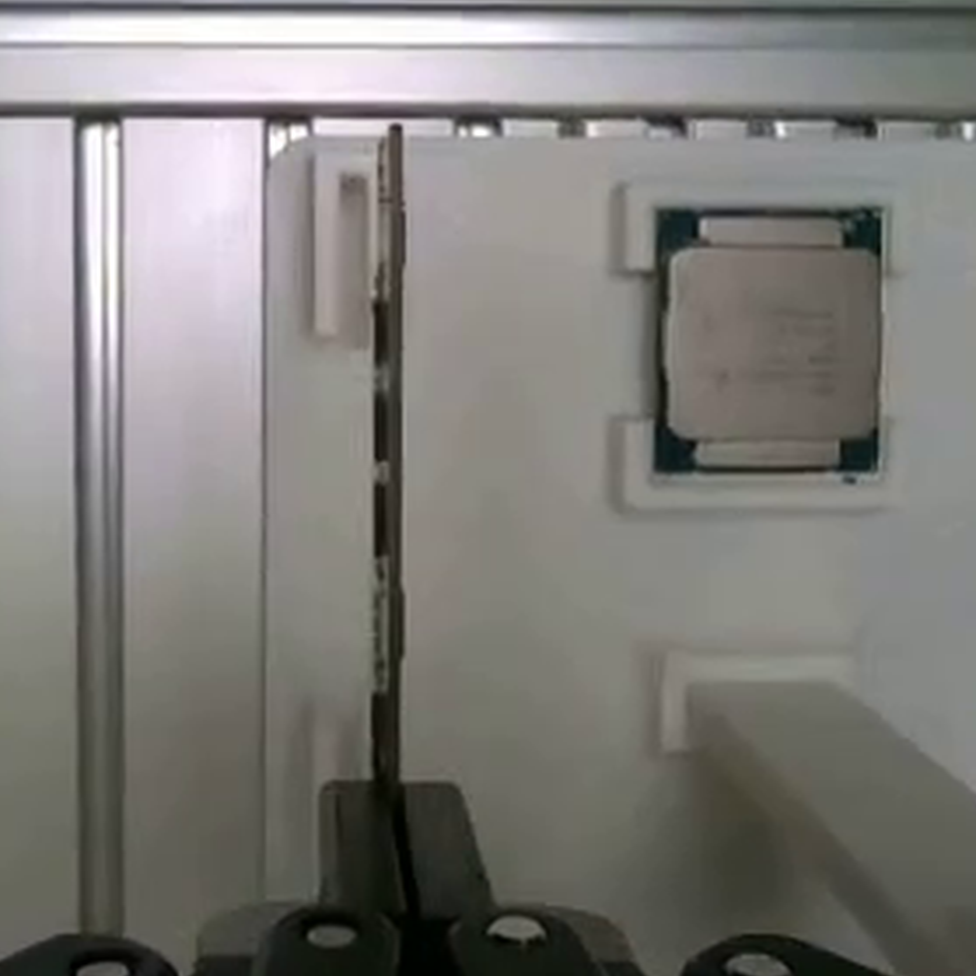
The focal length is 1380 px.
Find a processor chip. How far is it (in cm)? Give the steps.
Position in the image: (771, 299)
Edge pixels: (767, 215), (767, 470)
Span in the image = 470 - 215 = 255 px
Real span: about 5.0 cm
Depth = focal length * real span / span in the image = 1380 * 5.0 / 255 = 27.1 cm
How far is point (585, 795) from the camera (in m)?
0.285
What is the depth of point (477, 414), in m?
0.283
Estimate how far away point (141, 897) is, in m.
0.289
